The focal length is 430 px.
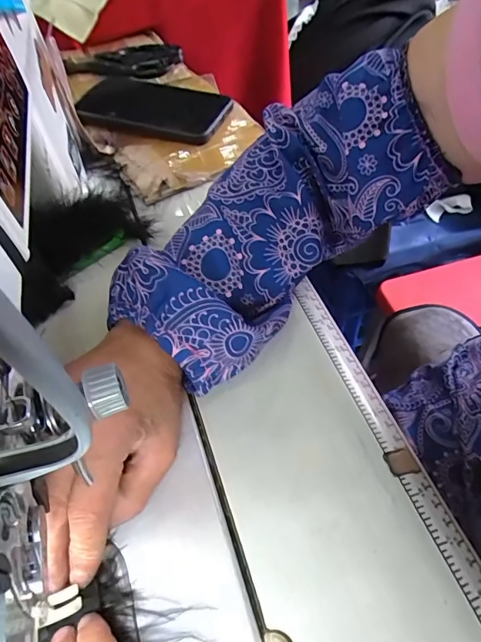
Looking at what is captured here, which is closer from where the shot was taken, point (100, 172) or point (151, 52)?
point (100, 172)

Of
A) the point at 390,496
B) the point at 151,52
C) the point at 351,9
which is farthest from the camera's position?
the point at 351,9

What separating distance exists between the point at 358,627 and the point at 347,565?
0.025m

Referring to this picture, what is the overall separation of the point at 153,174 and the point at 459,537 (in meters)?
0.362

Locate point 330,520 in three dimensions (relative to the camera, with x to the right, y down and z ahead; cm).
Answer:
(4.7, 10.5, 22.8)

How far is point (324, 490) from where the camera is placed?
23.6 cm

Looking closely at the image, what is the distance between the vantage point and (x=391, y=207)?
27.7cm

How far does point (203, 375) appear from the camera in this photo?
248 millimetres

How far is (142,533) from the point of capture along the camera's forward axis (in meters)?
0.228

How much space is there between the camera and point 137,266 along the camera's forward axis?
251mm

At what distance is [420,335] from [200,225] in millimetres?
433

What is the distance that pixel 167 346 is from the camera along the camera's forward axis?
24.1 cm

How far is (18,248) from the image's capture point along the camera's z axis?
0.516 ft

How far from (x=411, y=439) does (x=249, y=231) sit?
0.278 metres

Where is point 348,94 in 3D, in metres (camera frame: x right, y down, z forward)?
(0.067, -0.141, 0.269)

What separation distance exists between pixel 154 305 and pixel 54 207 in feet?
0.474

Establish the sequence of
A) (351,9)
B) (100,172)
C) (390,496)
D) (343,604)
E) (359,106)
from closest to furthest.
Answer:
(343,604)
(390,496)
(359,106)
(100,172)
(351,9)

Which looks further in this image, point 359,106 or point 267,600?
point 359,106

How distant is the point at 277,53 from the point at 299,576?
72.5 centimetres

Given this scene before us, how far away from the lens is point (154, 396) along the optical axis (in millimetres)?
226

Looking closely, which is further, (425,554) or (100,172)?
(100,172)

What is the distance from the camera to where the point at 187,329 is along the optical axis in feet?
0.773

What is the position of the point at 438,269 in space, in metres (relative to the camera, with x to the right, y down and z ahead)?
(0.327, -0.085, 0.713)
